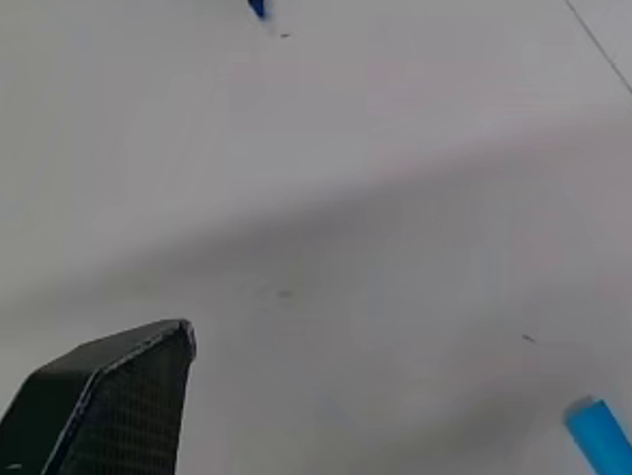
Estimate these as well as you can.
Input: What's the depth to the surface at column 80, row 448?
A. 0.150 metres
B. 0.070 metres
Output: B
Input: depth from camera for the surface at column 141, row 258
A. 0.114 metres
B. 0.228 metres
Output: B
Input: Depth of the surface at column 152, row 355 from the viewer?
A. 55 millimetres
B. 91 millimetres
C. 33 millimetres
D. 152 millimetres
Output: B
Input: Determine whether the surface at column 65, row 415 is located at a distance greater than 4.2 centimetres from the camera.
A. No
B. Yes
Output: B
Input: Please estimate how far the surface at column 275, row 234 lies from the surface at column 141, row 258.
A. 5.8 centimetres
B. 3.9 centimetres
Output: B
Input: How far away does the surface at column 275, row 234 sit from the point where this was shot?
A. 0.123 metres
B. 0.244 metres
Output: B
